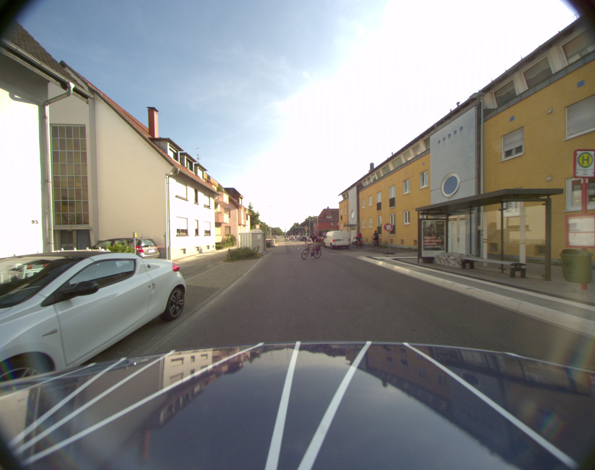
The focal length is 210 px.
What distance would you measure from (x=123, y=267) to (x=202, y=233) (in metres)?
17.0

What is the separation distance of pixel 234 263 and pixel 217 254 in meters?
5.75

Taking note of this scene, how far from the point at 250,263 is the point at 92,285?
402 inches

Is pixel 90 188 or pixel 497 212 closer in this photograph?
pixel 497 212

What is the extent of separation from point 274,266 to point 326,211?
198ft

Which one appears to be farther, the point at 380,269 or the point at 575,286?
the point at 380,269

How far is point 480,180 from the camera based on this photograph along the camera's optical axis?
11618 mm

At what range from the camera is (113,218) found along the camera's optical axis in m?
13.2

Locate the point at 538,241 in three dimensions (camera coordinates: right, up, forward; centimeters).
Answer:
(1049, -20, 914)

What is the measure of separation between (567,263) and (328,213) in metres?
65.7

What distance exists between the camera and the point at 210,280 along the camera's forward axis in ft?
27.0

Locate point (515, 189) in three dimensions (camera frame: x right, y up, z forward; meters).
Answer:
(10.29, 2.28, 9.93)

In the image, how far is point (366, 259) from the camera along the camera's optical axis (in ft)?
41.4

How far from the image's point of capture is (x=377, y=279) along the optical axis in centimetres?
768

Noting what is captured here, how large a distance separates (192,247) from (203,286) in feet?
36.5

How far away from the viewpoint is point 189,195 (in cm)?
1655

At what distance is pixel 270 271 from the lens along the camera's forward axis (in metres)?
9.97

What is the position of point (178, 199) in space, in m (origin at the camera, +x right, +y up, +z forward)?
(-8.52, 2.66, 14.78)

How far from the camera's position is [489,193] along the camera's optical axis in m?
11.2

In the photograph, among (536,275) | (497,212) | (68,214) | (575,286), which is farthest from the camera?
(68,214)

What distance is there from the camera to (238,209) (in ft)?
110

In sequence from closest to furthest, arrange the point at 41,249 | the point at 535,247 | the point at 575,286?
1. the point at 575,286
2. the point at 41,249
3. the point at 535,247
